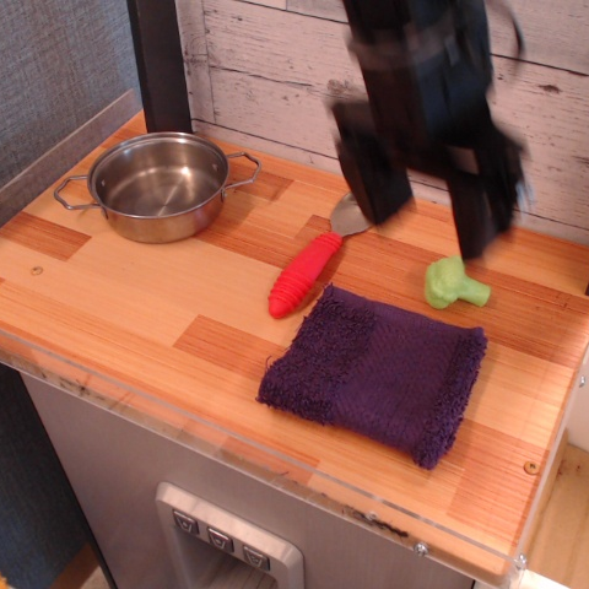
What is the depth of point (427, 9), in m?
0.282
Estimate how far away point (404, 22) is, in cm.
27.6
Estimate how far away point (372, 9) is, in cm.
27.8
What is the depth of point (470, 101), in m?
0.326
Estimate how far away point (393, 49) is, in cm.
28.6
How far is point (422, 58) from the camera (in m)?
0.283
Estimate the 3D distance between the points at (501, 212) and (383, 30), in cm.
10.5
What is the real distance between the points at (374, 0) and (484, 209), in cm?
9.7
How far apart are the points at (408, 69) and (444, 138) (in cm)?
3.9
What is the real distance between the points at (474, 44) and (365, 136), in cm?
6.7
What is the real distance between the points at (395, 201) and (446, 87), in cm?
8.7
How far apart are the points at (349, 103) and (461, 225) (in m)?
0.080
